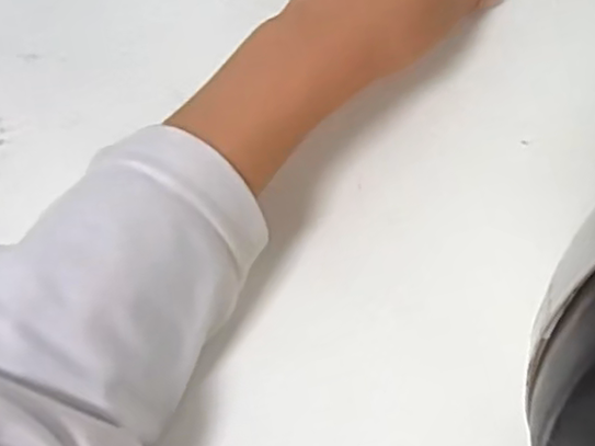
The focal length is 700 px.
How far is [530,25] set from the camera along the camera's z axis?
34.6 cm

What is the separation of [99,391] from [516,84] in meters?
0.225

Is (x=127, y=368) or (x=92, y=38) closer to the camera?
(x=127, y=368)

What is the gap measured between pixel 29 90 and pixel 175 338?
17.0 centimetres

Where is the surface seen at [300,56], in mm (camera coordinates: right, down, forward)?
(1, -64, 265)

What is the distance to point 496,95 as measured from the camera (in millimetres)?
328

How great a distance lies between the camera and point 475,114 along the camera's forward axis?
1.062ft

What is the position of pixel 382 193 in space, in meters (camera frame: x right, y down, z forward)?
(0.039, -0.014, 0.315)

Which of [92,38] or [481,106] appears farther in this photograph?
[92,38]

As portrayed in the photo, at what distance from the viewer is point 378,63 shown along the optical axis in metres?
0.278

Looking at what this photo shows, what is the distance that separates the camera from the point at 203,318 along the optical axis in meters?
0.263

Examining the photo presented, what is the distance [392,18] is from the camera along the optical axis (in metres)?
0.277

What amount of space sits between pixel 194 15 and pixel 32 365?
0.691 ft

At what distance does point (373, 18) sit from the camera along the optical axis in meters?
0.273

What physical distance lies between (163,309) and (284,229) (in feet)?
0.248

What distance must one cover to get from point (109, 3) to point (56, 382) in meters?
0.223

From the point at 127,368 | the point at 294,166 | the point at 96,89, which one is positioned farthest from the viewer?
the point at 96,89

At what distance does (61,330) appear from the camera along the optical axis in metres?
0.227

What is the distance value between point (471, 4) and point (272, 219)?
0.137 m

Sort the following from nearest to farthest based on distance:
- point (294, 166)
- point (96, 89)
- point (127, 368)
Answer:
point (127, 368) < point (294, 166) < point (96, 89)

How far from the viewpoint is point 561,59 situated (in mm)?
337

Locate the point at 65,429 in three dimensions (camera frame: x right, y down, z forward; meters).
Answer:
(-0.064, 0.056, 0.220)

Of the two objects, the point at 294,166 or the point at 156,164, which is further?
the point at 294,166
